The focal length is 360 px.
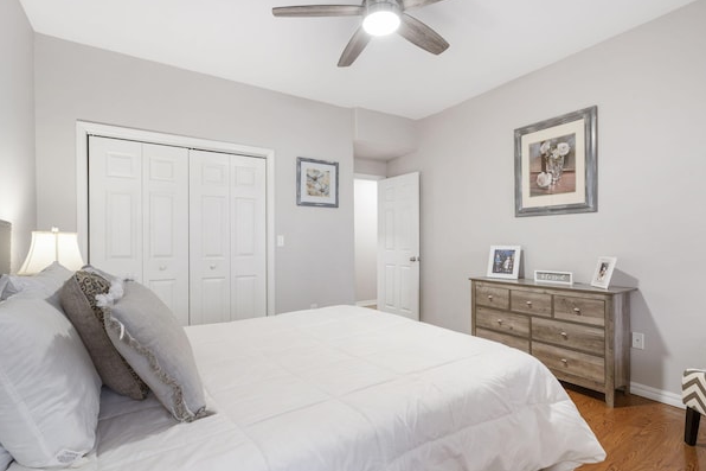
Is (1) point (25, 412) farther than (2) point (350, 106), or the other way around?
(2) point (350, 106)

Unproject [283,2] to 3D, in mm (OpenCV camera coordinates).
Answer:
(-456, -1523, 2358)

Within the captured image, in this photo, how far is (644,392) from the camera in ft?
8.56

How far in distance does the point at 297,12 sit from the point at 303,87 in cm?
160

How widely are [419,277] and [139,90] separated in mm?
3562

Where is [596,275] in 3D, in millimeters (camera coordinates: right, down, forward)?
(1851, 308, 2743)

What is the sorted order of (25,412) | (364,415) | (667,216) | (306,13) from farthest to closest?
(667,216)
(306,13)
(364,415)
(25,412)

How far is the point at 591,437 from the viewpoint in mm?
1454

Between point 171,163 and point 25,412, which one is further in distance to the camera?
point 171,163

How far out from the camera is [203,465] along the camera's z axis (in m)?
0.80

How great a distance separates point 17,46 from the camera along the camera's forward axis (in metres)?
2.21

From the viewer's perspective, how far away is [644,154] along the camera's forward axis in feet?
8.63

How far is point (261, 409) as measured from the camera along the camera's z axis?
1051 millimetres

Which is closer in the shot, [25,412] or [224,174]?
[25,412]

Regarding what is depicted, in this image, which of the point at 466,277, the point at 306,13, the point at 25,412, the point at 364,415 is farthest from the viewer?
the point at 466,277

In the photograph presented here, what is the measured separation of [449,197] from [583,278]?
1.66 metres

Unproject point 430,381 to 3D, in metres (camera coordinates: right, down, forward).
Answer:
(0.27, 0.51, 1.24)

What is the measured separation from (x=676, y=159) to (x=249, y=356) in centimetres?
301

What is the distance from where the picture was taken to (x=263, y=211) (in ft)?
12.1

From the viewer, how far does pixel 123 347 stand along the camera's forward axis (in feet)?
3.08

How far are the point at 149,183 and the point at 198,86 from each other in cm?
100

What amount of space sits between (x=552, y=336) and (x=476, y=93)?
2.51 m

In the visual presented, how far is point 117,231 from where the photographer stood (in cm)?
299
